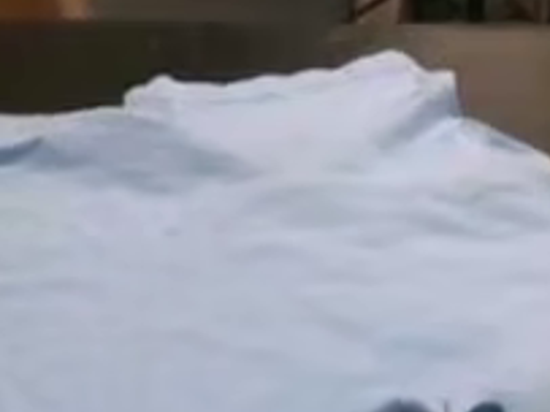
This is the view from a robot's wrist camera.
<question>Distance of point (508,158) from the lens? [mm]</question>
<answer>about 409 mm</answer>
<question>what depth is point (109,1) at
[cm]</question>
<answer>about 303.1 cm</answer>
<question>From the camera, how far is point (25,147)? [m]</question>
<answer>about 0.443 m</answer>
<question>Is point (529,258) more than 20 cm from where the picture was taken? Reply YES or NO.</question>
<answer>YES</answer>
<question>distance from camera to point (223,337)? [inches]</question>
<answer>about 12.7 in</answer>
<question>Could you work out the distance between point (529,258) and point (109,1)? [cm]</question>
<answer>about 283.9 cm</answer>
